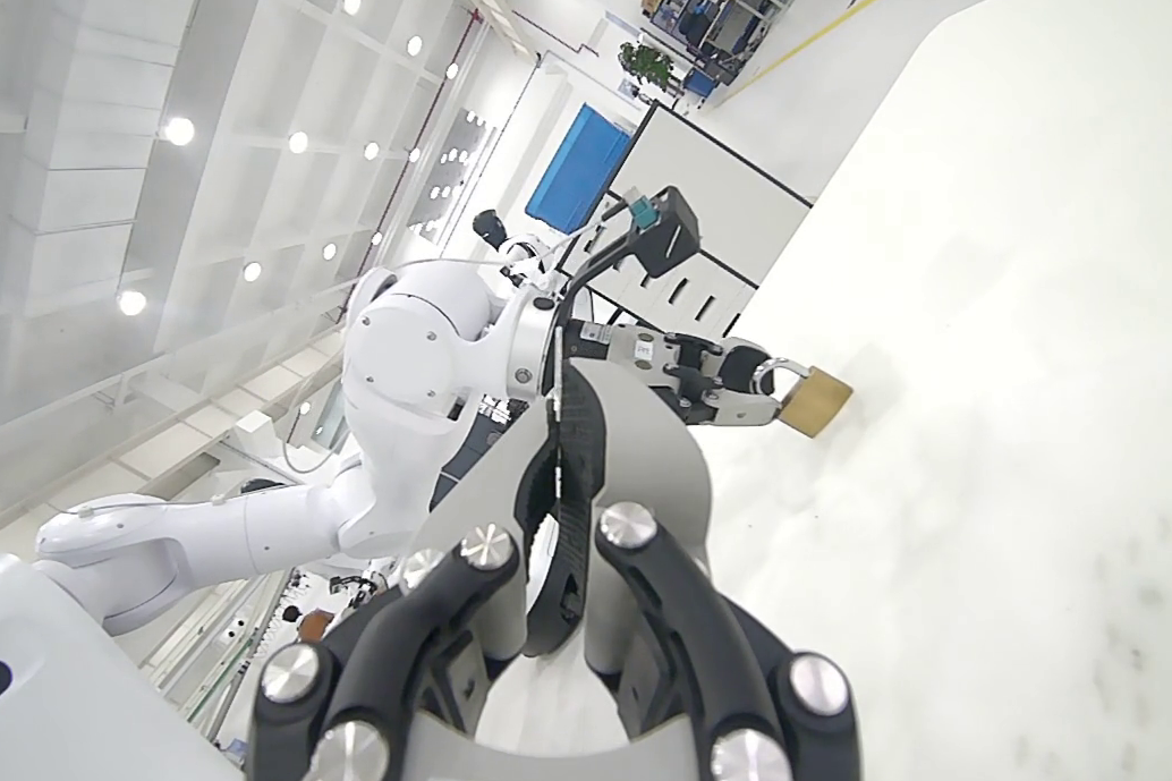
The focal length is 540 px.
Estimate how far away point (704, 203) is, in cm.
204.5
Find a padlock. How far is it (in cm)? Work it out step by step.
Location: (817, 398)
Edge pixels: (779, 418), (813, 367)
Size in the image = √((813 - 779)² + (418 - 367)²) = 61 px
Actual size ≈ 4.1 cm
Distance from the camera = focal length · actual size / size in the image = 540 · 4.1 / 61 = 36.3 cm
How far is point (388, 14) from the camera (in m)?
4.922
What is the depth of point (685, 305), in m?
2.155
